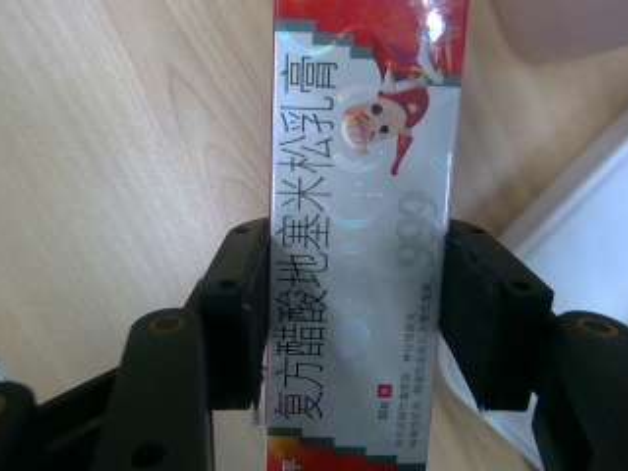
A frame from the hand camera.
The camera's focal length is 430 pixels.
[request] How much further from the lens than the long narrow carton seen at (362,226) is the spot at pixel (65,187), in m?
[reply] 0.078 m
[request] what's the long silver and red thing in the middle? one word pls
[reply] Box
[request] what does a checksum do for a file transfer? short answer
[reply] It lets you check whether the data got changed or corrupted along the way.
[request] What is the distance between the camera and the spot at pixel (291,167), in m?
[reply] 0.090 m
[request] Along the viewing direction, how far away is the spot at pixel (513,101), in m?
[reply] 0.174 m
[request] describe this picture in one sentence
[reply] A black two-jaw gripper is holding a silver and red medicine carton with Chinese text and a cartoon figure over a light wood-grain surface, with part of a white object on the right.
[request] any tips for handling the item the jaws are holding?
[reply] Grip it gently by its sides, since thin cardboard can crush if squeezed too hard.
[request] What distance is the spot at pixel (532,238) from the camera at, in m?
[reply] 0.184 m
